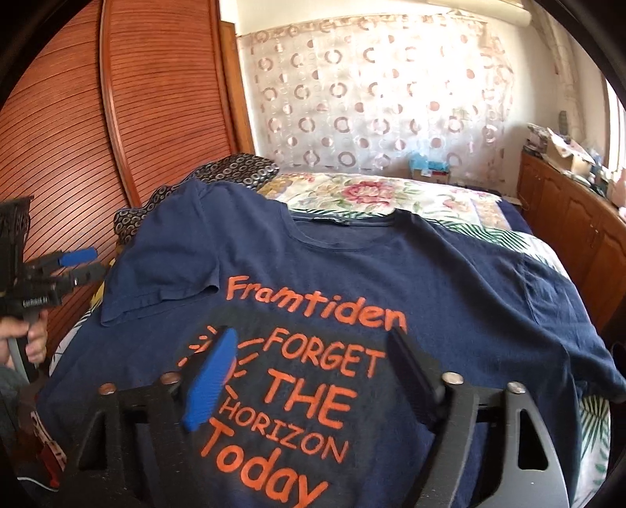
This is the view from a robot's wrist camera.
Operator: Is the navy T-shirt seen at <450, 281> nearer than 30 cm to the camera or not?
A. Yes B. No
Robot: A
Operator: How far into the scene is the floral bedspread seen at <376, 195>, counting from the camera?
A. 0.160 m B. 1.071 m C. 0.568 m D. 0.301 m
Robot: B
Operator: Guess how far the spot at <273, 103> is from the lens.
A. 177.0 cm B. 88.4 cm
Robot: A
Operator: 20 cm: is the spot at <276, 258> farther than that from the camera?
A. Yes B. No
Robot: A
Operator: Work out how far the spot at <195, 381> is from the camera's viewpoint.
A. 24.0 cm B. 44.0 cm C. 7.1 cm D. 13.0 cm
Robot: C
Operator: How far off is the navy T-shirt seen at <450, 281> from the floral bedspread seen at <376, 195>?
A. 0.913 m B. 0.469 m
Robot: A
